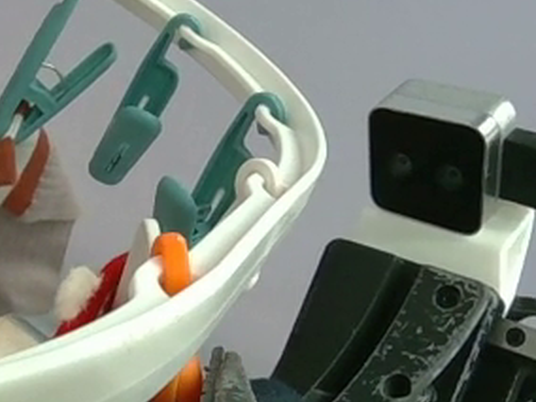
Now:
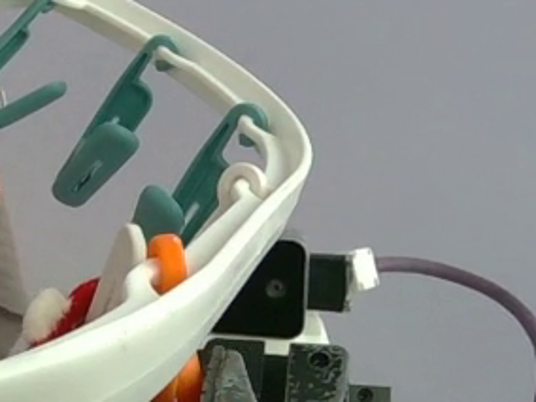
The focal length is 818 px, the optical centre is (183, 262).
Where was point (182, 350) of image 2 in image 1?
moved
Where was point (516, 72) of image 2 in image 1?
out of view
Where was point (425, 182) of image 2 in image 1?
[493, 49]
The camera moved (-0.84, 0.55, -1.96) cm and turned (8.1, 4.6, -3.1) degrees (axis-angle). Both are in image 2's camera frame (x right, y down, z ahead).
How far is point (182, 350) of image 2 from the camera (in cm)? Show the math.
In image 1: it moved, so can't triangulate
Depth ≈ 13.0 cm
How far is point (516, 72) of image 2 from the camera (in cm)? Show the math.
In image 1: out of view, so can't triangulate
Depth ≈ 59.3 cm
